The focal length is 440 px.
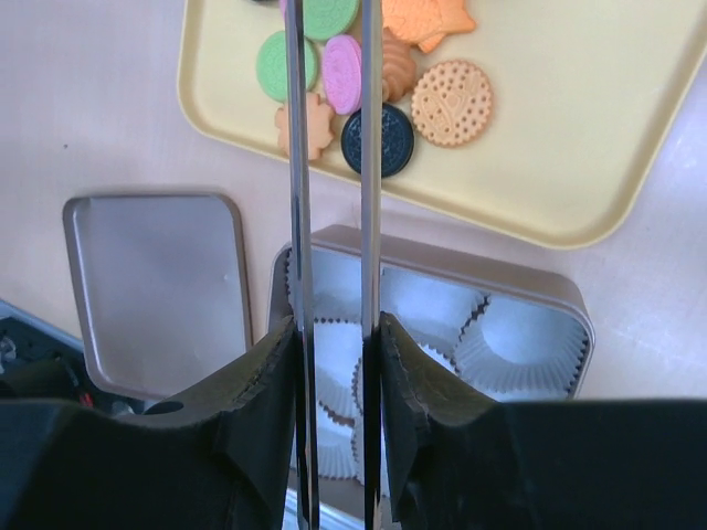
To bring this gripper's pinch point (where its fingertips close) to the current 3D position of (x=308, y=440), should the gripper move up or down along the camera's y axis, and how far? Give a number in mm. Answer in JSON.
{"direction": "down", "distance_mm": 29}

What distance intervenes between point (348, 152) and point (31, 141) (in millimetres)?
321

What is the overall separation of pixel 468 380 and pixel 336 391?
96 millimetres

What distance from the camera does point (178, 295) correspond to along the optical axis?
0.38m

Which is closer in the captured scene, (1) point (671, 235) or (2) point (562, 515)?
(2) point (562, 515)

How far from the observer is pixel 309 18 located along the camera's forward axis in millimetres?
267

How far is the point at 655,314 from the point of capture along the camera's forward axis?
0.25 metres

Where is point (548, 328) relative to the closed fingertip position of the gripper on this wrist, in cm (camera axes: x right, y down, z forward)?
(11.7, 1.6, 10.2)

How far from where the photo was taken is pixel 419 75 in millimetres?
264

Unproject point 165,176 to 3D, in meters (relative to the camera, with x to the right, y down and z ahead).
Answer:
(-0.156, -0.076, 0.355)

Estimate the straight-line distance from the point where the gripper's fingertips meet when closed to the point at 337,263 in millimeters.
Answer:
143

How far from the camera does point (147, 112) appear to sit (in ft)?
1.14

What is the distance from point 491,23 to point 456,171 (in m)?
0.09

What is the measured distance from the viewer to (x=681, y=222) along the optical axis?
0.24m

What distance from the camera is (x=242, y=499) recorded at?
0.219 feet

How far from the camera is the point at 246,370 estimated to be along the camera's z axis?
95mm

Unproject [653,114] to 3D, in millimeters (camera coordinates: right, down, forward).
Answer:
(159, -82, 230)

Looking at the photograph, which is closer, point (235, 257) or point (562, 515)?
point (562, 515)

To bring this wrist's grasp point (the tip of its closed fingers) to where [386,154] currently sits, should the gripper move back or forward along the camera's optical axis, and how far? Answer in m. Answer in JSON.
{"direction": "forward", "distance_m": 0.123}

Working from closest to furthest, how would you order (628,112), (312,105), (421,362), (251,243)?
(421,362) → (628,112) → (312,105) → (251,243)

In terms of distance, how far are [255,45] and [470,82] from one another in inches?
5.97

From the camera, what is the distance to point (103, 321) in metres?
0.42

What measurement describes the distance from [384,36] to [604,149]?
139 mm

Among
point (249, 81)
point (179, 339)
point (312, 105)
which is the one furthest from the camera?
point (179, 339)

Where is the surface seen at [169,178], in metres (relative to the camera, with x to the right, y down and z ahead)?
(-0.152, -0.073, 0.354)

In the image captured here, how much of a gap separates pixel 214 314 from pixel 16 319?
268mm

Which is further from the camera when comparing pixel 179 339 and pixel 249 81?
pixel 179 339
